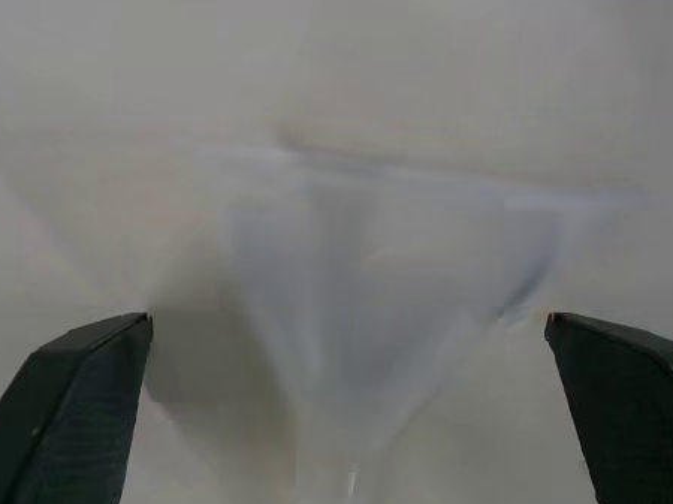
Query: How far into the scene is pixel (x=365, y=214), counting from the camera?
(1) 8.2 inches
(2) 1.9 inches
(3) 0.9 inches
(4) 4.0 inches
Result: (4) 4.0 inches
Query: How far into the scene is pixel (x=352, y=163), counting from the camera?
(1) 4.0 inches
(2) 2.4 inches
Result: (1) 4.0 inches
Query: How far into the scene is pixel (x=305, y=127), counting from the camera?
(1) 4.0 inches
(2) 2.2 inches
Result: (1) 4.0 inches
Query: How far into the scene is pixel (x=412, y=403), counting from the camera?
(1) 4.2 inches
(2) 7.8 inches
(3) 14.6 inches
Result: (1) 4.2 inches
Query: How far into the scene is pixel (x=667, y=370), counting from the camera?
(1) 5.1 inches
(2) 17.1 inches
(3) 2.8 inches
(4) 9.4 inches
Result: (3) 2.8 inches
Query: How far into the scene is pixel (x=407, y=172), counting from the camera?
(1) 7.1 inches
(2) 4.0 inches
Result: (2) 4.0 inches
